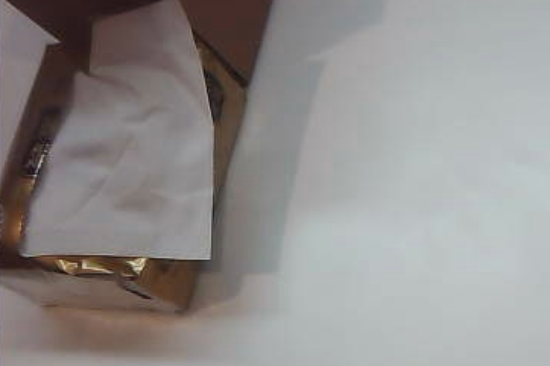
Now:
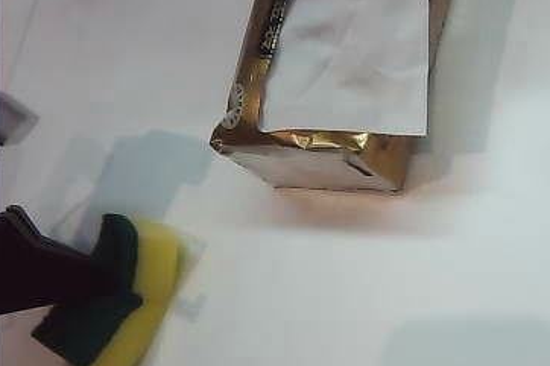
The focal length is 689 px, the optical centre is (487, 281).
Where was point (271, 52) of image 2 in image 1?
[36, 171]
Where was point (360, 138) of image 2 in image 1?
[136, 264]
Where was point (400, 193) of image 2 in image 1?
[185, 313]
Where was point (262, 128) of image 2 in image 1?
[24, 252]
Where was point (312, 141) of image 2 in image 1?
[81, 267]
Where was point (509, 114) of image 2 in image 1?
[301, 235]
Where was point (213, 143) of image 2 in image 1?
out of view
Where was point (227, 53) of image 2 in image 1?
out of view
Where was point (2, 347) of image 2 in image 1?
out of view
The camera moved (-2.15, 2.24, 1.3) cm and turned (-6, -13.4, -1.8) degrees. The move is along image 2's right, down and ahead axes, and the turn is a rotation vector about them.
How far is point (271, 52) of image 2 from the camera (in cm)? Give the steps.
Same point in image 1: (36, 171)
Lens distortion: small
Without the rotation = (36, 171) rotated by (6, 13.4, 1.8) degrees = (236, 101)
Shift in y = 101 - 52 = 49 px
Pixels from centre = 101 - 281 = -180 px
Depth = (focal length · move down - pixels from centre · move ahead) / shift = (689 · 2.24 - (-180) · 1.3) / 49 = (1543.36 - (-234)) / 49 = 1777.36 / 49 = 36.3 cm
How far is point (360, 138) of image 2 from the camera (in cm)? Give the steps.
Same point in image 1: (136, 264)
Lens distortion: small
Without the rotation = (136, 264) rotated by (6, 13.4, 1.8) degrees = (320, 188)
Shift in y = 188 - 138 = 50 px
Pixels from centre = 188 - 281 = -93 px
Depth = (focal length · move down - pixels from centre · move ahead) / shift = (689 · 2.24 - (-93) · 1.3) / 50 = (1543.36 - (-120.9)) / 50 = 1664.26 / 50 = 33.3 cm
